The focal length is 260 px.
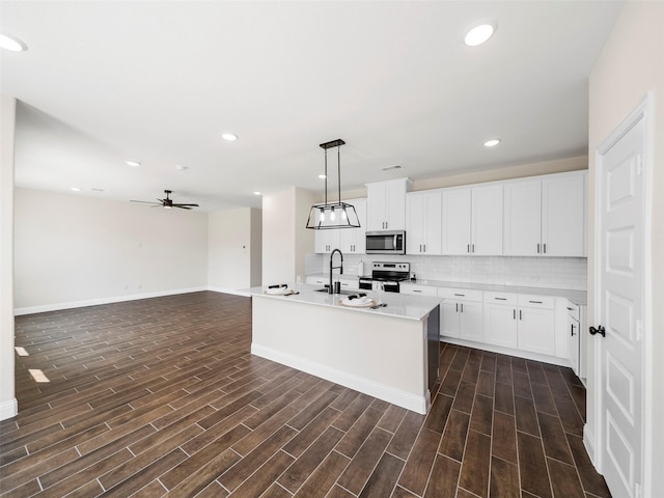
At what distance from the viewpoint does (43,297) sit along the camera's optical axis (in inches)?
233

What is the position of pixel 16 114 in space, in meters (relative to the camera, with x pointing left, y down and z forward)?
(3.05, -1.30, 2.49)

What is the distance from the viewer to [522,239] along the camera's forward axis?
3719 millimetres

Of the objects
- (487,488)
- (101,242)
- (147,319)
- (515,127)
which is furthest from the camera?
(101,242)

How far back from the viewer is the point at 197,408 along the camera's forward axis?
2396 millimetres

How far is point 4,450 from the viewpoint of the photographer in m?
1.87

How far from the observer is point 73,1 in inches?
53.1

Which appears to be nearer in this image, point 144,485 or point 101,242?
point 144,485

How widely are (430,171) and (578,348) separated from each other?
301 cm

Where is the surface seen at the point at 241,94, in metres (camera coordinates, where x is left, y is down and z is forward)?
(0.77, -1.30, 2.18)

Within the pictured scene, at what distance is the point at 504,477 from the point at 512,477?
5 cm

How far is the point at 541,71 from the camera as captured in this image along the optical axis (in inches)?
73.8

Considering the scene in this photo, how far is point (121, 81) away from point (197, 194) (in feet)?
14.6

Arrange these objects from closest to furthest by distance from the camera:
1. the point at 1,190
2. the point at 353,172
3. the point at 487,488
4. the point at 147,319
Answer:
the point at 487,488 → the point at 1,190 → the point at 353,172 → the point at 147,319

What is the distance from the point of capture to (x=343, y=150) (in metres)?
3.43

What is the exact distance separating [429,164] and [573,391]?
127 inches

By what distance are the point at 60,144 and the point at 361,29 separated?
4003mm

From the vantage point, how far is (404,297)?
119 inches

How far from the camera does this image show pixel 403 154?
11.7 ft

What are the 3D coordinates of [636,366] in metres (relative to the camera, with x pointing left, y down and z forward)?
(-1.50, 0.58, 1.27)

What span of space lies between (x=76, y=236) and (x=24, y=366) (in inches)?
174

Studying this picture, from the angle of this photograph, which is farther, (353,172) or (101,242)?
(101,242)

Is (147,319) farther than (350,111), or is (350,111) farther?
(147,319)
